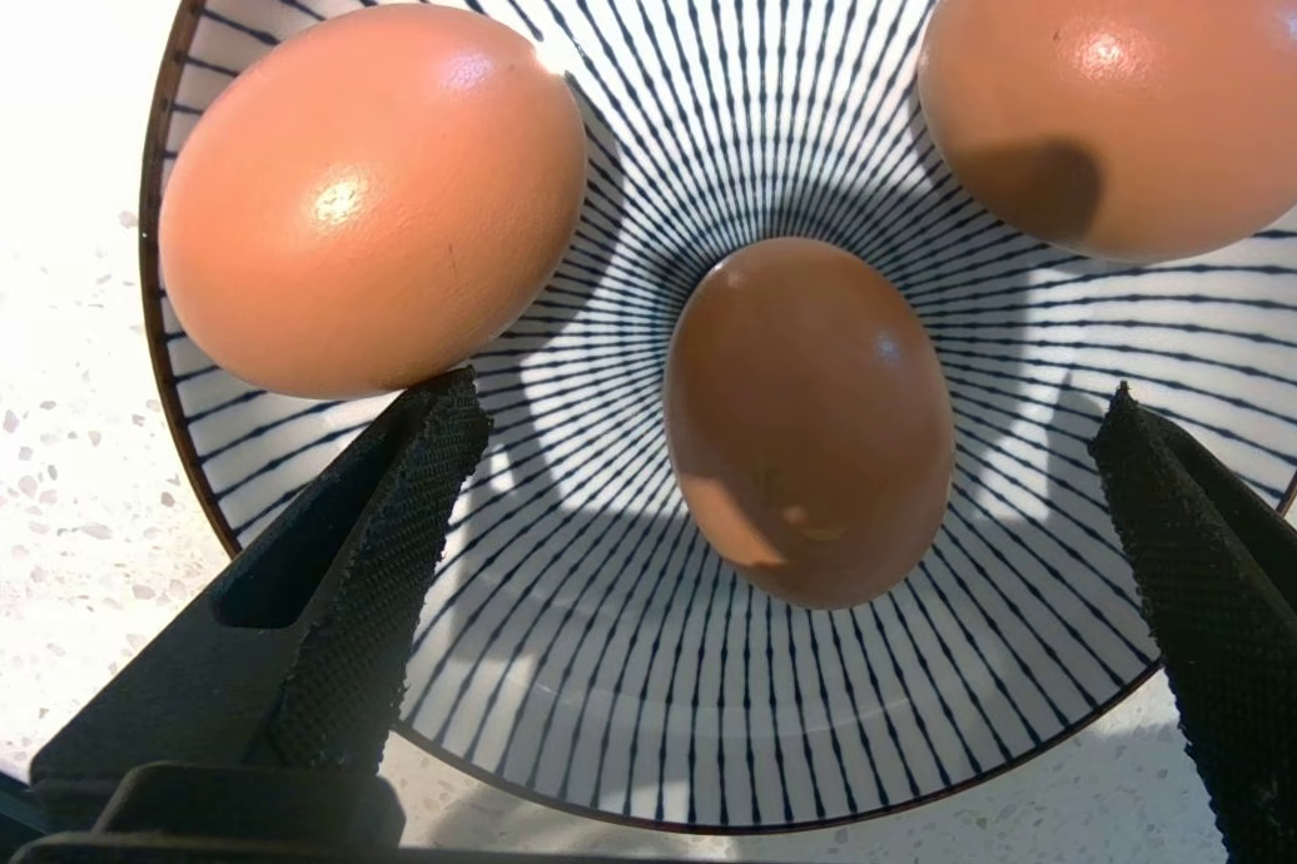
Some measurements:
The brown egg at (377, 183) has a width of 5.5 centimetres.
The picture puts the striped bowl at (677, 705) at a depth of 16.1 centimetres.
